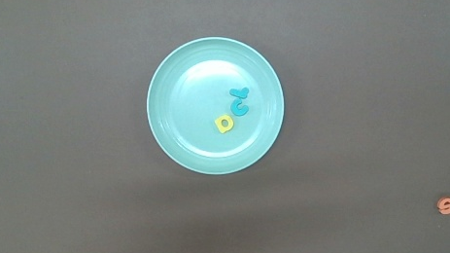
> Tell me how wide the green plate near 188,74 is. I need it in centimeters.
19.7 cm, roughly.
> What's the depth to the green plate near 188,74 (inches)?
21.8 in from the camera.
